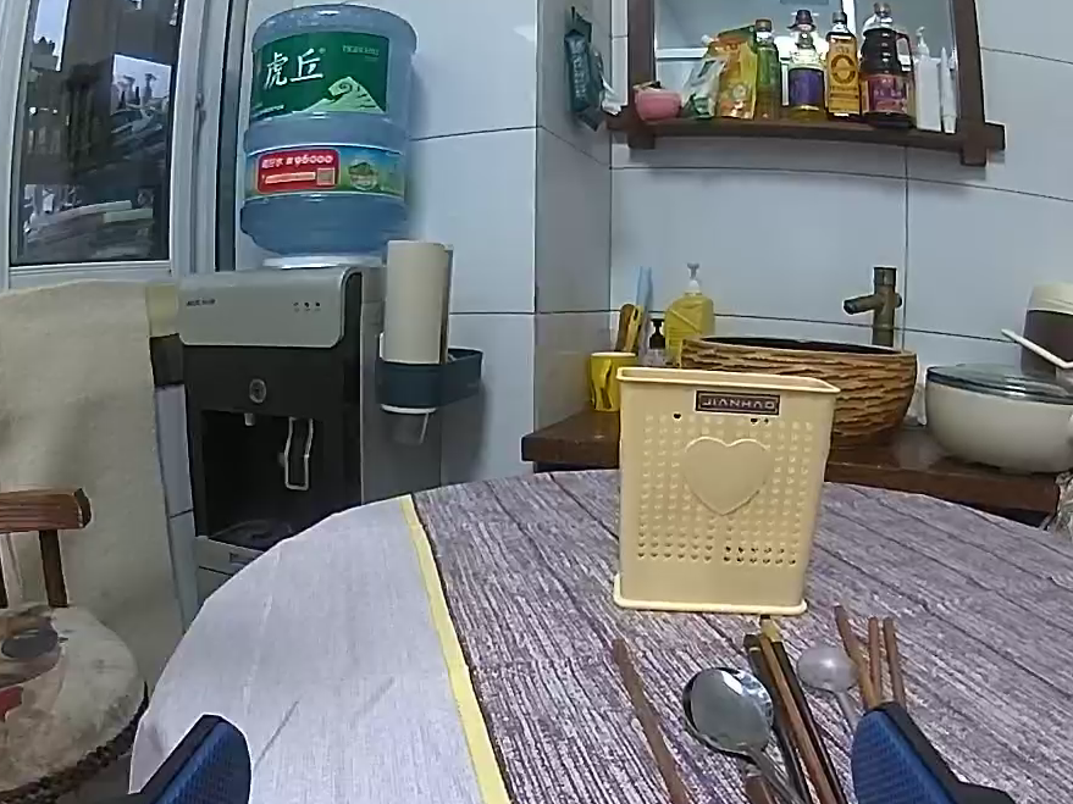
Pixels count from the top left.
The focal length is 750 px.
depth from camera for the cream perforated utensil holder
(Unit: millimeters) roughly 459 mm
To pick up the cream perforated utensil holder, how wide is it across in millimeters? roughly 129 mm
How much is the distance from the cream perforated utensil holder at (725,455) to the brown chopstick at (623,659) in millimeters? roughly 142 mm
